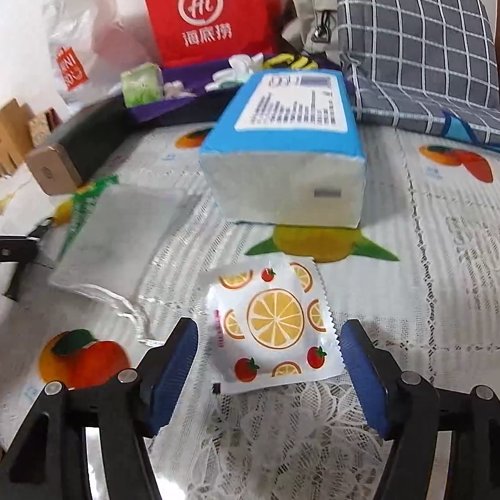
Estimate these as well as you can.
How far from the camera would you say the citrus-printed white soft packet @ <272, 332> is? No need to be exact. Maybe 12 centimeters.
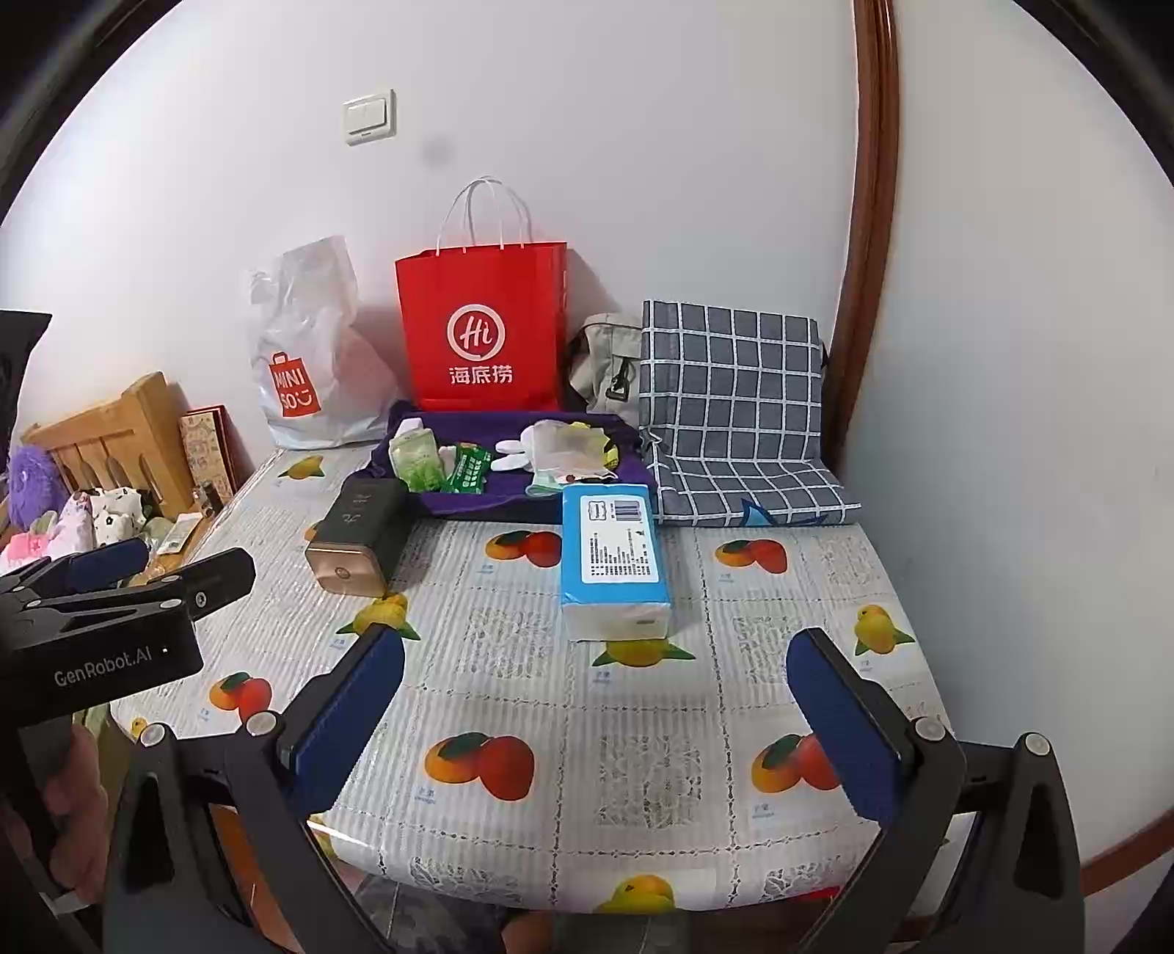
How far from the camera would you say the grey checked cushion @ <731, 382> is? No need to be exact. Maybe 58 centimeters.
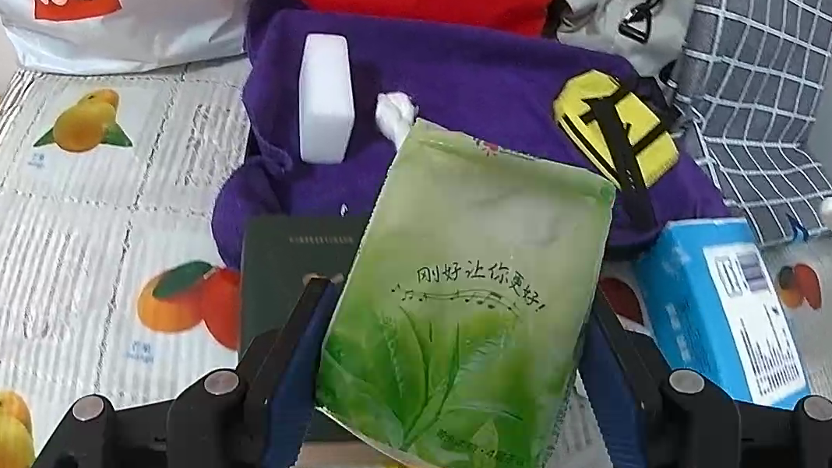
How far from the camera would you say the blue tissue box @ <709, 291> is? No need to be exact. Maybe 26 centimeters.
